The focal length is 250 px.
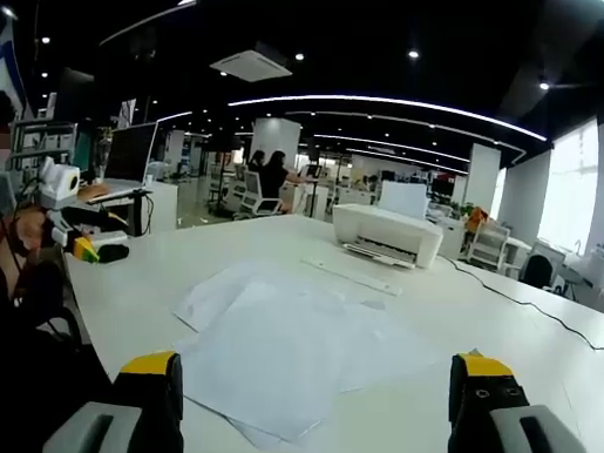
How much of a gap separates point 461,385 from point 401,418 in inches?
8.86

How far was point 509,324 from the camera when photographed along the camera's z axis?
42.8cm

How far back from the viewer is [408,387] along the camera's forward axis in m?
0.26

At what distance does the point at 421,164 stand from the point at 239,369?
5.93 metres

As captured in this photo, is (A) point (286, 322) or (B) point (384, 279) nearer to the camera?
(A) point (286, 322)

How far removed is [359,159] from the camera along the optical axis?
17.641 ft

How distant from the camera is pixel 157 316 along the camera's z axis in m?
0.34

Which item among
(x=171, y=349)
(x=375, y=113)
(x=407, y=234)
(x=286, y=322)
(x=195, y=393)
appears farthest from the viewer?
(x=375, y=113)

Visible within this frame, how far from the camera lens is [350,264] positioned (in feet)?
2.40

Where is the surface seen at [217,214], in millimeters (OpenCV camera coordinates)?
(-1596, -249, 4485)

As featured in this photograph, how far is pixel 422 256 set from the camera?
2.583ft

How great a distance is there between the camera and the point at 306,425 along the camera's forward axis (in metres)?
0.20

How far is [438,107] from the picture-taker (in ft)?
10.70

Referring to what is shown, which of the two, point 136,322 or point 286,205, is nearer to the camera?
point 136,322

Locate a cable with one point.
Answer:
[537, 308]

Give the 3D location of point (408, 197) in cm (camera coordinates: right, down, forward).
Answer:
(48.5, -13.8, 105.1)

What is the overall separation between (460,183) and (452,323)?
5848 mm

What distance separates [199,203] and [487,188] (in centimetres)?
625.5

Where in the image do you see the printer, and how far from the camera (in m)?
(389, 232), 0.854 m
